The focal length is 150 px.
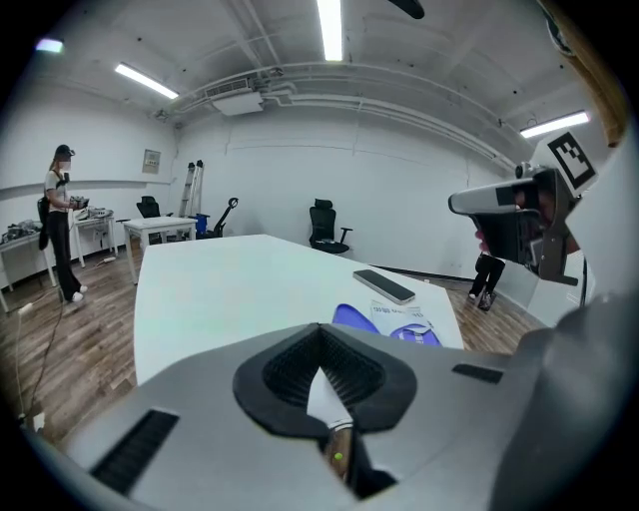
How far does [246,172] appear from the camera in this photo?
2.643 m

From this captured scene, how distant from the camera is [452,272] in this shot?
2737 mm

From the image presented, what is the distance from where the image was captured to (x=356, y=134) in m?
2.305

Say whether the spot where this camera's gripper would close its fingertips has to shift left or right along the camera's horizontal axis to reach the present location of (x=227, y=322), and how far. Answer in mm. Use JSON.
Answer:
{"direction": "left", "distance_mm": 141}

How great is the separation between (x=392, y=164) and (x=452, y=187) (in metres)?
1.396

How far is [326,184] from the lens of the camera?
2582 millimetres

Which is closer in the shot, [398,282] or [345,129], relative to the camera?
[398,282]

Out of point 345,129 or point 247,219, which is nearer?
point 345,129

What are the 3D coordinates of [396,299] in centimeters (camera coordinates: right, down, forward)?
(16.7, 10.1, 29.1)

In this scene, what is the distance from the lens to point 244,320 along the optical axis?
0.202 meters

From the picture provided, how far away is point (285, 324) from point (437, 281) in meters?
3.472

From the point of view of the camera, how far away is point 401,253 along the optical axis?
274.9cm

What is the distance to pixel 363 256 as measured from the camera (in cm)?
284.6

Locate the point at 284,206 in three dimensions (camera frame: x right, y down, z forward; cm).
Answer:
(-64.6, -87.8, 274.7)

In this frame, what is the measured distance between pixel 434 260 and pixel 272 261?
11.307 ft

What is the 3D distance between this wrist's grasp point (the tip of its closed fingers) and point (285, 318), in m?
0.139

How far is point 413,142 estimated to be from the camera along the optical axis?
221.3cm

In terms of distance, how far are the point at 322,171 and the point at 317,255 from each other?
2.450 m

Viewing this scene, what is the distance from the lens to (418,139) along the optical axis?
2.183 m

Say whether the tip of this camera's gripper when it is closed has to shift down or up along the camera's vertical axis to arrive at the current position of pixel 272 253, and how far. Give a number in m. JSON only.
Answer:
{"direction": "up", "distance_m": 0.051}

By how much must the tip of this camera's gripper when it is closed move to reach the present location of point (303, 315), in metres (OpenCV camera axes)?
(-0.033, 0.052, 0.127)

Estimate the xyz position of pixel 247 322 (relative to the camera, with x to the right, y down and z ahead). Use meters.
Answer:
(-0.105, 0.105, 0.200)

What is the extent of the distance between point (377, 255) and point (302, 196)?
72.43 inches

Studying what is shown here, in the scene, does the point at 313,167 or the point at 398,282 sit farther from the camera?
the point at 313,167

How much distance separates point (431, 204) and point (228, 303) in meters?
3.402
